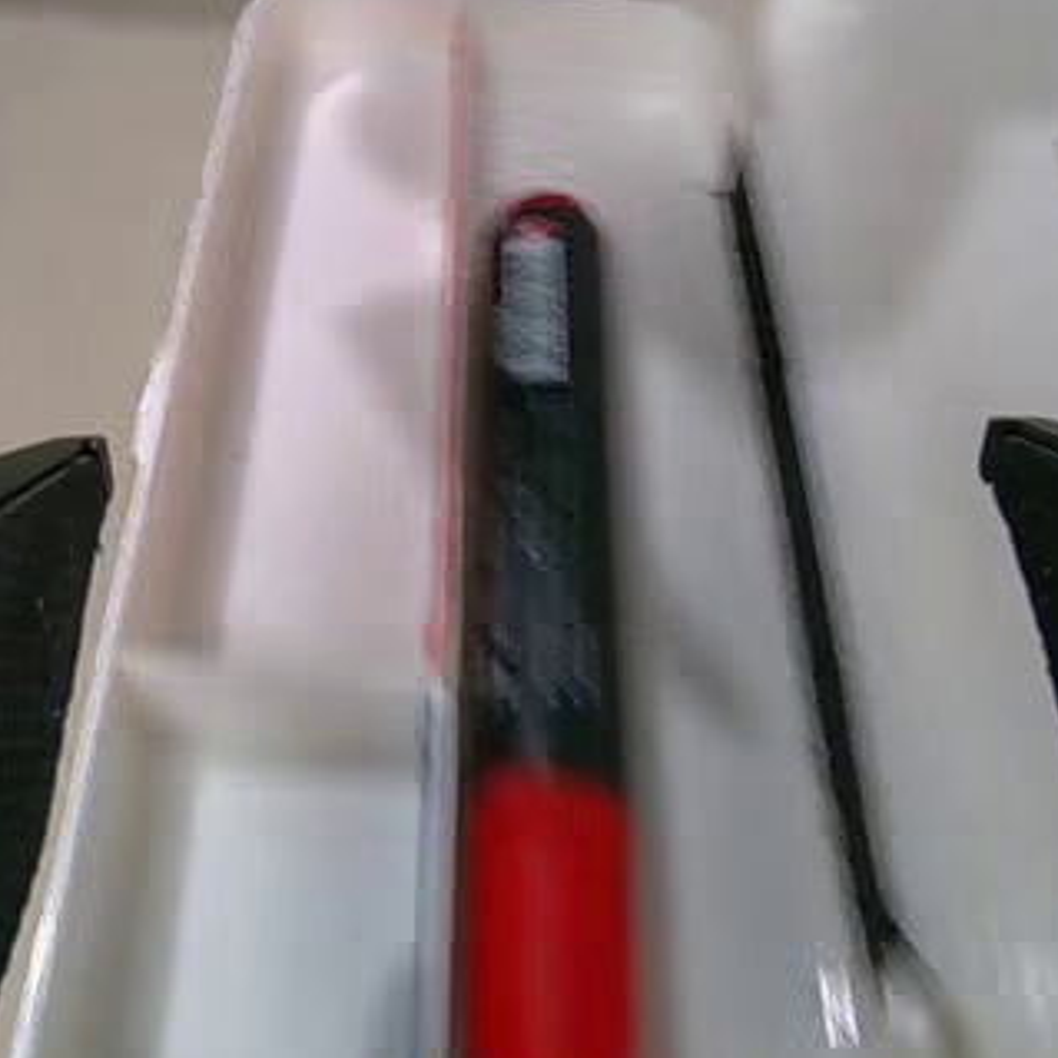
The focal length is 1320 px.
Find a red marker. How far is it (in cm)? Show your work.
Pixel: (545, 814)
Edge pixels: (463, 671), (619, 668)
Size in pixels = sqrt((619 - 463)^2 + (671 - 668)^2) = 156 px
Physical size: about 1.7 cm
Distance from the camera = focal length * physical size / size in pixels = 1320 * 1.7 / 156 = 14.4 cm
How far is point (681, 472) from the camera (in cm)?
17.5
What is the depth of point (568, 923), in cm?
12.8
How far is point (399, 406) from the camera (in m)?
0.177
